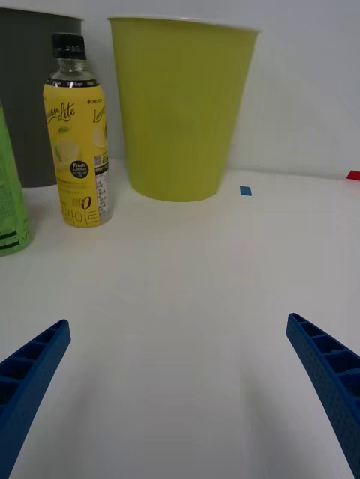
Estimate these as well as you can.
- gripper opening for the yellow bottle: 6.2 cm.
- point-to-point distance the light green bin at <181, 105>–the gray bin at <26, 97>: 21.0 cm.
- farther of the gray bin at <26, 97> and the yellow bottle: The gray bin.
- est. length of the yellow bottle: 20.5 cm.
